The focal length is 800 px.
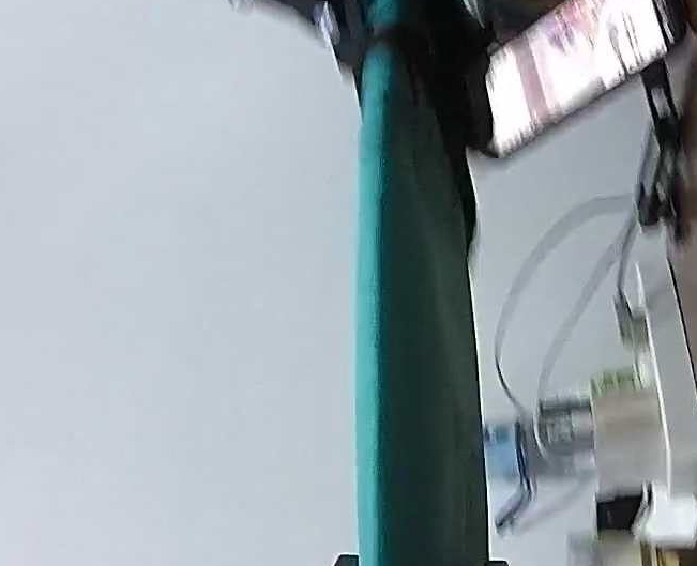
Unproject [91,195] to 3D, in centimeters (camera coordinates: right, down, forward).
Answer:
(-37.1, -13.3, 111.2)

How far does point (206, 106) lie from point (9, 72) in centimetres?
50.3

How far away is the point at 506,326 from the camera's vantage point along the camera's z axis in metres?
0.82

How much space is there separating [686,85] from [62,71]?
1.17 m

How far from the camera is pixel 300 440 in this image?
0.83m

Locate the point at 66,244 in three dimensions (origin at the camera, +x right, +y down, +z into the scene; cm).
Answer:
(-40.0, -6.2, 108.9)

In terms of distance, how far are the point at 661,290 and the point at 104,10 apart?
97.7 cm

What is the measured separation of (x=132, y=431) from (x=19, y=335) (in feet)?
0.89

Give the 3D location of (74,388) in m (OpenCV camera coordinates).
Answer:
(-0.351, 0.127, 0.970)

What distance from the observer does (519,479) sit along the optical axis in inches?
27.75

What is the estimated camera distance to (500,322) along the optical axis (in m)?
0.82

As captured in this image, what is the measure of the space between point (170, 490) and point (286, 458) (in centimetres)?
14.5

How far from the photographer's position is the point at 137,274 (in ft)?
3.32

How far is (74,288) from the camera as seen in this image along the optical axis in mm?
1045

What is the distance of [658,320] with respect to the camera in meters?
0.54

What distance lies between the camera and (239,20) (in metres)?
1.16

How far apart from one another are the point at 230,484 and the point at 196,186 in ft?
1.33

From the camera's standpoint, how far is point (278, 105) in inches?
41.36
